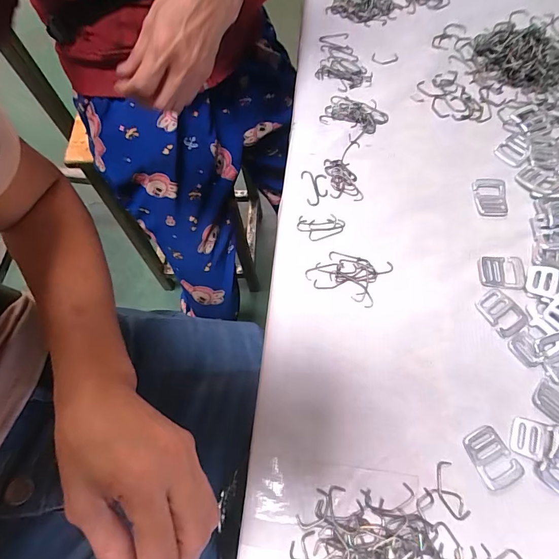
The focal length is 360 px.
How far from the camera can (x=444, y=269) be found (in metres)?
0.371

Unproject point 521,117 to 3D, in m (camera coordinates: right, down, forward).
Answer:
(0.300, -0.200, 0.451)

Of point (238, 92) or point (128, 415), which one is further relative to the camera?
point (238, 92)

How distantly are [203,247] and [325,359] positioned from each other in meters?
0.342

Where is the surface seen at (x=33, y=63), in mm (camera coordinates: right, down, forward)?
(-458, -402, 679)

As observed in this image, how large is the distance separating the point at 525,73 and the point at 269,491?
572 mm

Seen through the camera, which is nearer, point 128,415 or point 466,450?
point 128,415

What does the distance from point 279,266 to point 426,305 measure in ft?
0.490

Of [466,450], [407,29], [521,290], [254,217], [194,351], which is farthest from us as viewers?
[254,217]

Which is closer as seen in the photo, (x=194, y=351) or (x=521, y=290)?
(x=521, y=290)

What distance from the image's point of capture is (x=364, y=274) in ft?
1.215

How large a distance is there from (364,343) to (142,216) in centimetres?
43.2

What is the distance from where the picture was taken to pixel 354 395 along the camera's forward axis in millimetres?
327

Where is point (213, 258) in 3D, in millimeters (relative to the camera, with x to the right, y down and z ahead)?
(-112, -35, 621)

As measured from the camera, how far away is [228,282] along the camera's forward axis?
666 mm

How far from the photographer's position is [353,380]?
0.332 m

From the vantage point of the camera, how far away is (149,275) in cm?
122.5

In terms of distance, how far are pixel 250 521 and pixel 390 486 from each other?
0.117 metres

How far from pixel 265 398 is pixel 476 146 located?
38.0 cm

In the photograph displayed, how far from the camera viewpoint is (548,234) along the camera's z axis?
0.379 metres

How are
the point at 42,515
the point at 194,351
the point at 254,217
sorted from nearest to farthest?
the point at 42,515 → the point at 194,351 → the point at 254,217

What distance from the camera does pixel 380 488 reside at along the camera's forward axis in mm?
298

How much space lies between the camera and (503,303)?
35.6 centimetres
